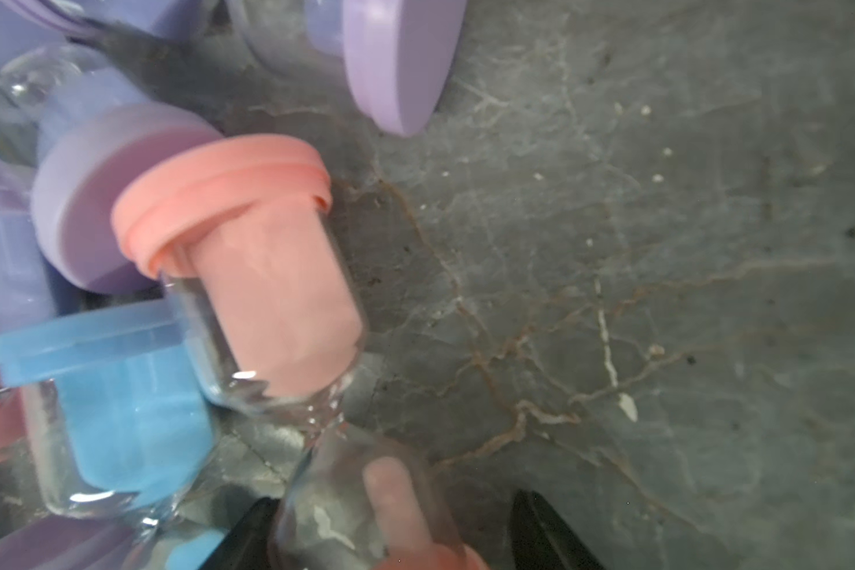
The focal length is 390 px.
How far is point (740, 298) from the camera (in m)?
0.083
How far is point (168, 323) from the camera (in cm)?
9.0
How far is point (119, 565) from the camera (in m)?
0.102
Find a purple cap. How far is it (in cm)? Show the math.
Position in the image: (87, 169)
Edge pixels: (69, 280), (153, 103)
Apparent size = √((153 - 69)² + (280 - 103)²) = 196 px
Physical size ≈ 3.9 cm
Distance from the camera = focal length · physical size / apparent size = 390 · 3.9 / 196 = 7.8 cm
